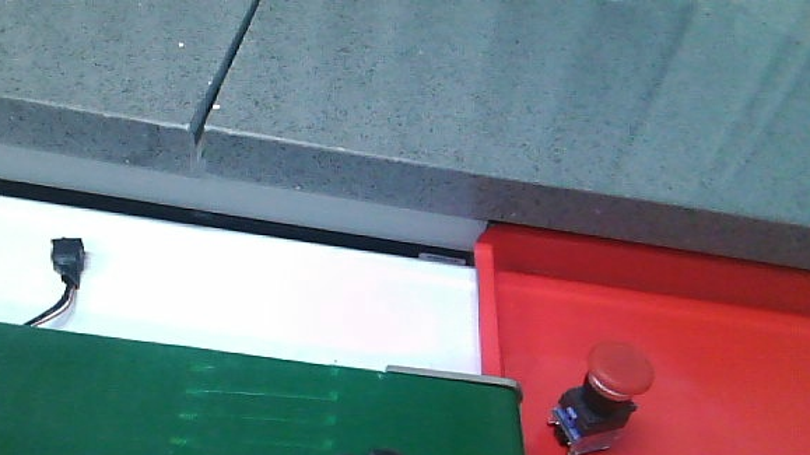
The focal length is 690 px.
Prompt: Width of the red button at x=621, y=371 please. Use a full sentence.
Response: The real-world width of the red button at x=621, y=371 is close to 3.6 cm.

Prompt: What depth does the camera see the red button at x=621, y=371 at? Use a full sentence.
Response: The red button at x=621, y=371 has a depth from the camera of 39.8 cm.

